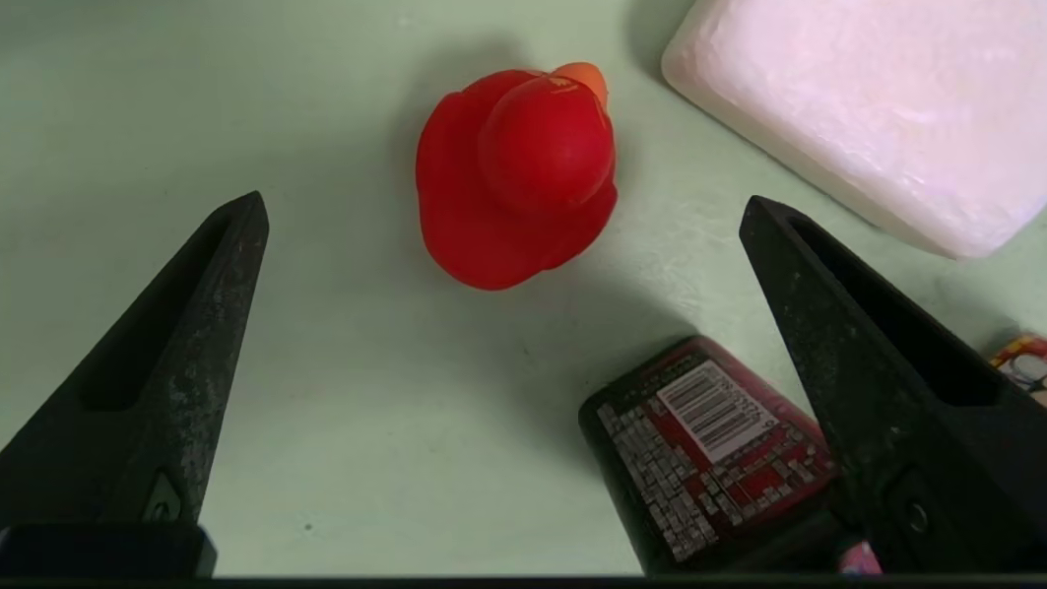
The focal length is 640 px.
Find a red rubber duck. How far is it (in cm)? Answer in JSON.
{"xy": [515, 147], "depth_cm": 11.9}
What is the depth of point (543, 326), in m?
0.168
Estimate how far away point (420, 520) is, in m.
0.178
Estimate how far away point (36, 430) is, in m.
0.070
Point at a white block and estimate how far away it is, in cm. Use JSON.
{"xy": [879, 40], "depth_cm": 12.9}
